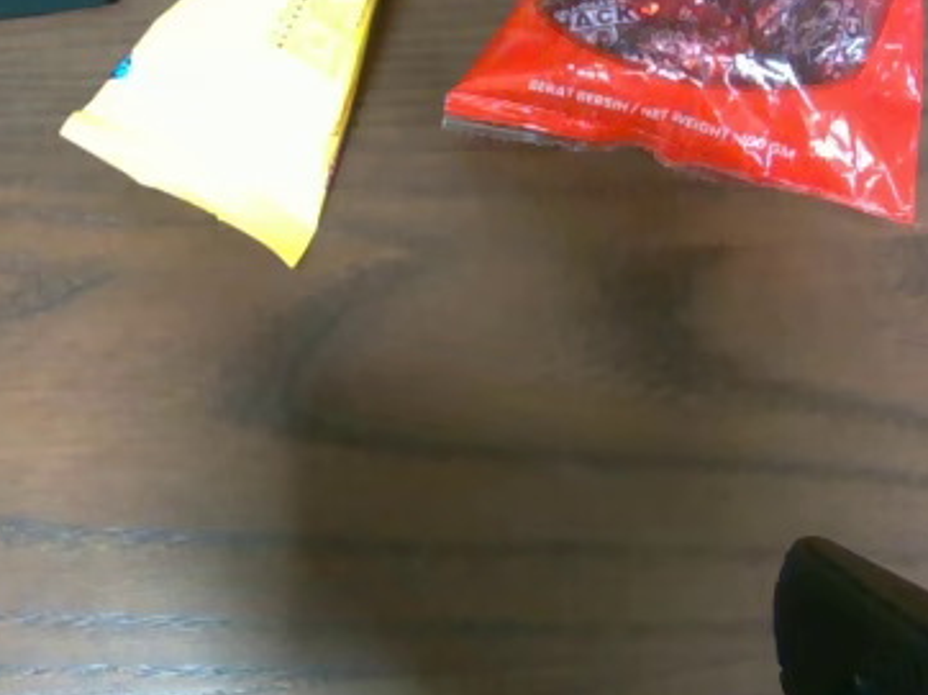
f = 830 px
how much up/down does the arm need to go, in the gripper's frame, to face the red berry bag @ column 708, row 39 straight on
In end-effector coordinates, the vertical delta from the gripper's pointing axis to the red berry bag @ column 708, row 39 is 1.8 in up.
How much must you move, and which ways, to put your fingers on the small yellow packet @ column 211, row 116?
For the jaws to reach the small yellow packet @ column 211, row 116, they need to travel 1.5 in left, 1.1 in up and 5.3 in forward.
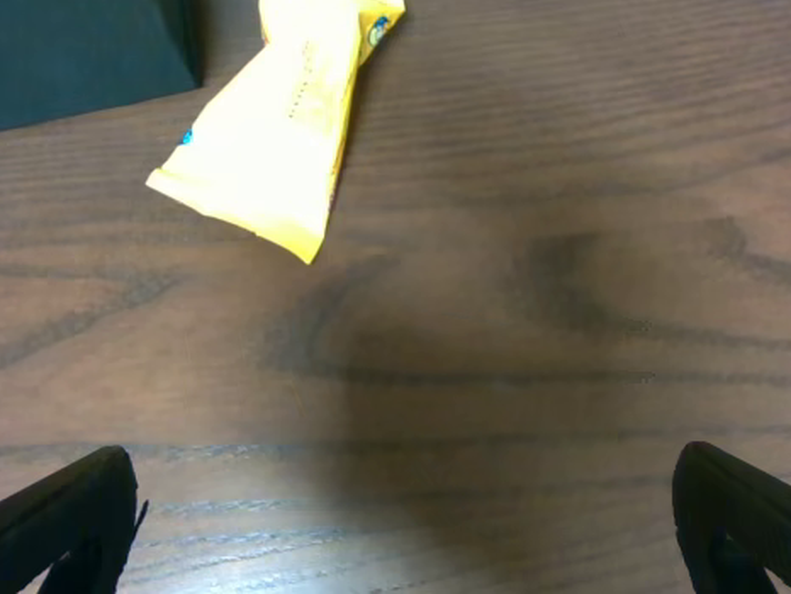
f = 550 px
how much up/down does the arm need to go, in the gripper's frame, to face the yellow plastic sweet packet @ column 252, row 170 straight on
In end-effector coordinates, the vertical delta from the gripper's pointing axis to the yellow plastic sweet packet @ column 252, row 170 is 1.0 in up.
